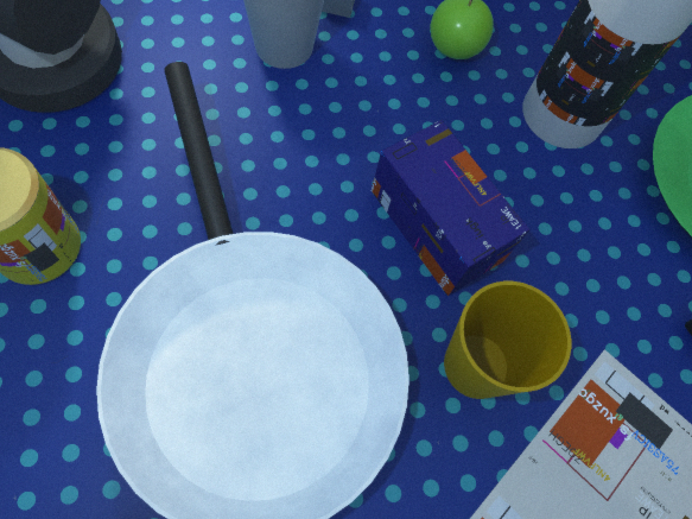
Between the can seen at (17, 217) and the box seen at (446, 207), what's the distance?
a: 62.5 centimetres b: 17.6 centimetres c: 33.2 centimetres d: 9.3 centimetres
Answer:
c
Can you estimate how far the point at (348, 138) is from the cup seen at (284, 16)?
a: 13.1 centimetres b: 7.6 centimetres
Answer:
a
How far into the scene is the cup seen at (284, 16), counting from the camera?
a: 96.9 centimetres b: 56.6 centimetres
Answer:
b
